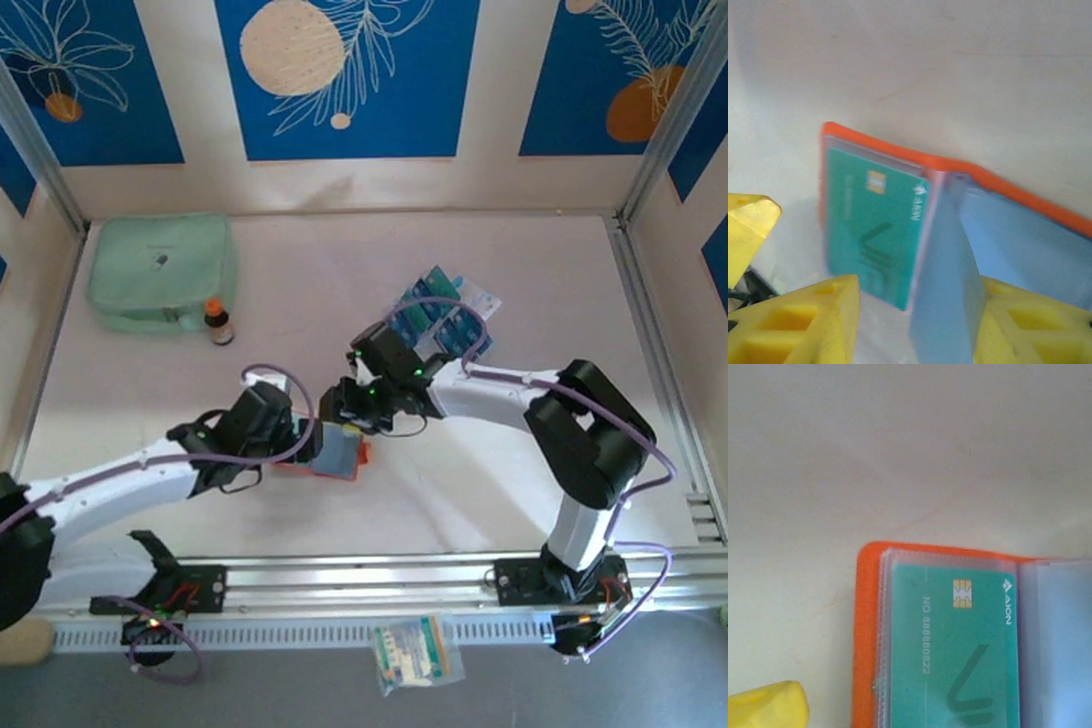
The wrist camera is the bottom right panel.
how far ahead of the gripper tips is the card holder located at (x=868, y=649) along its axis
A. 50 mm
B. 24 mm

B

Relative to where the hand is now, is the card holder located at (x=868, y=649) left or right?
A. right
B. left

B

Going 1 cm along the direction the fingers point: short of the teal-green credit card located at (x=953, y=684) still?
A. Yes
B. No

A

